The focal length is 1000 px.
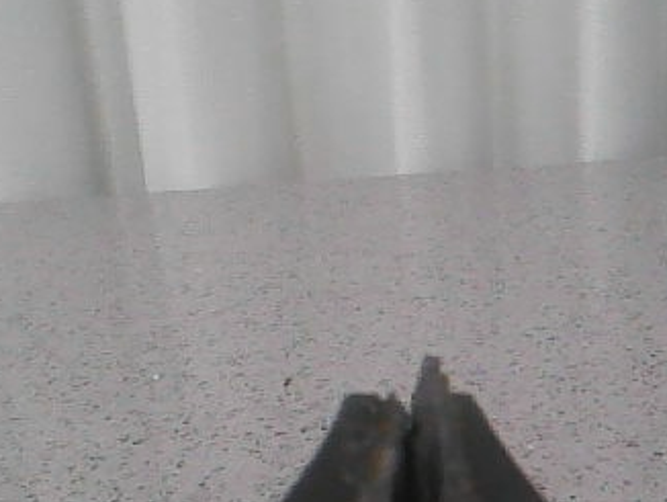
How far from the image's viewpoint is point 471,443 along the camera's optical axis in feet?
0.334

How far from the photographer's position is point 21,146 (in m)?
0.734

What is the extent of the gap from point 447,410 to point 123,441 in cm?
28.1

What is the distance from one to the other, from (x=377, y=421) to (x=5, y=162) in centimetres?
67.6

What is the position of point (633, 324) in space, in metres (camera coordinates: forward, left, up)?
(0.420, -0.128, -0.031)

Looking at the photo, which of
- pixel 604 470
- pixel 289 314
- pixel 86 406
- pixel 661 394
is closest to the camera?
pixel 604 470

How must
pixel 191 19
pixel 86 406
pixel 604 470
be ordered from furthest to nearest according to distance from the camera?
pixel 191 19 > pixel 86 406 > pixel 604 470

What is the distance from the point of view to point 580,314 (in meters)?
0.436

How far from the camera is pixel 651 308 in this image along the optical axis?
1.426 feet

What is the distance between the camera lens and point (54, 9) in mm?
707

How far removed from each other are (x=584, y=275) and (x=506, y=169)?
236 mm

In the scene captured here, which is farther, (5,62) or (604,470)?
(5,62)

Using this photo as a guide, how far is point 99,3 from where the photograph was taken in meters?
0.705

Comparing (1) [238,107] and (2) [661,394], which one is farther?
(1) [238,107]

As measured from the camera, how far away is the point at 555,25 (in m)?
0.681

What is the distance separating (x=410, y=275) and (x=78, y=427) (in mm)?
189

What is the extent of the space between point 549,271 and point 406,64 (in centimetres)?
24.7

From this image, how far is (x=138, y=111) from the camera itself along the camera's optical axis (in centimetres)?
72.6

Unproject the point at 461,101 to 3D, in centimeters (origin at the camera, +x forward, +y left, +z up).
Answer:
(70.2, -9.0, 10.6)

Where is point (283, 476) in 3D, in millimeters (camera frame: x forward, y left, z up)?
(334, 16, -74)

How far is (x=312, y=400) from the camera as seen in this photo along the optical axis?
15.13 inches

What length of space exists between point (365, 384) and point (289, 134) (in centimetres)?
36.5

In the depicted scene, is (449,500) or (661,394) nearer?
(449,500)
